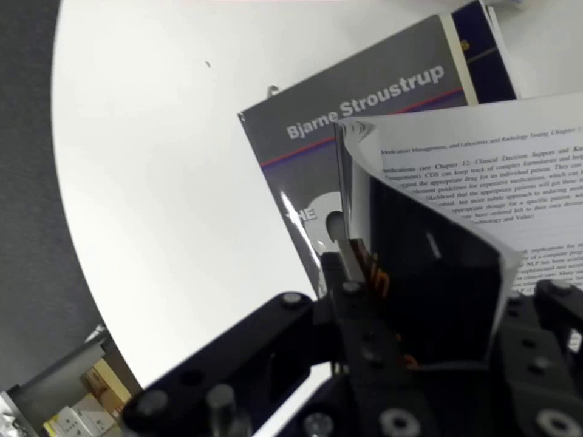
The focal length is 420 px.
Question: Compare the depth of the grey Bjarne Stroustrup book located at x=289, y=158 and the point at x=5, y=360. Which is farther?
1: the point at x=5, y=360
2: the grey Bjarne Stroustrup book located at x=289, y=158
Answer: 1

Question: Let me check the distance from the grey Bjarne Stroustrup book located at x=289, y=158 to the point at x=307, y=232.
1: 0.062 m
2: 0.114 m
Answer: 1

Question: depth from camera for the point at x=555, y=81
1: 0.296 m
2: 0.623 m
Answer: 1

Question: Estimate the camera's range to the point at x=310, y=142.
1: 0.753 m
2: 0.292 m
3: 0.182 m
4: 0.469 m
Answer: 2

